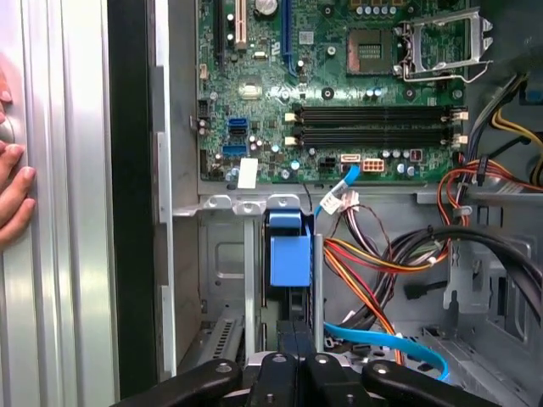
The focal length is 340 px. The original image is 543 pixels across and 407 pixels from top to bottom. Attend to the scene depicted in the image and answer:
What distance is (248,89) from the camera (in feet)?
1.004

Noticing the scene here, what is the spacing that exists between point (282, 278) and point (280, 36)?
23.2cm

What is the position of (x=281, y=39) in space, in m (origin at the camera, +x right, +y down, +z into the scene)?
(0.009, -0.153, 0.304)

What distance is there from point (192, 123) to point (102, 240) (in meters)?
0.156

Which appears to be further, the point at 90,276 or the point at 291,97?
the point at 90,276

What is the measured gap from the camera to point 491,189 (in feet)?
0.898

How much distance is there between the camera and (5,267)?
341 millimetres

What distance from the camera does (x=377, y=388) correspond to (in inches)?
4.11

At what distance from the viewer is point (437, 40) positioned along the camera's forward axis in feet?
0.981

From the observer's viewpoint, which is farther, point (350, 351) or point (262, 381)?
point (350, 351)

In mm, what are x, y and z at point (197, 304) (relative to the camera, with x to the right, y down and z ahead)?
(-69, 89, 309)

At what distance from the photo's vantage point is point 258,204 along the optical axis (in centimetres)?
17.3

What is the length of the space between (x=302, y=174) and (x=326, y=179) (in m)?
0.022

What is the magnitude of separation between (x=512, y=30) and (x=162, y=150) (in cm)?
27.4

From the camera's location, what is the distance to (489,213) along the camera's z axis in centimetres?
27.0

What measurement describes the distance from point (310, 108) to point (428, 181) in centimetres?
12.8

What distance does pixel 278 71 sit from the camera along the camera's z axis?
0.305 metres

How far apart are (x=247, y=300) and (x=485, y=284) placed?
0.208 metres

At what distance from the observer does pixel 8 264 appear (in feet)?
1.117

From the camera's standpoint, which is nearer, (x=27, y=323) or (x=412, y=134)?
(x=412, y=134)

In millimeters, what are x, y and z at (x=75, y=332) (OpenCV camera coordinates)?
(-204, 130, 345)

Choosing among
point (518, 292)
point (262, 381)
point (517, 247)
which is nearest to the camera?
point (262, 381)

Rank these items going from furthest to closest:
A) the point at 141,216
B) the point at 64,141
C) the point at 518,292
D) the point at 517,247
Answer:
the point at 64,141, the point at 518,292, the point at 517,247, the point at 141,216
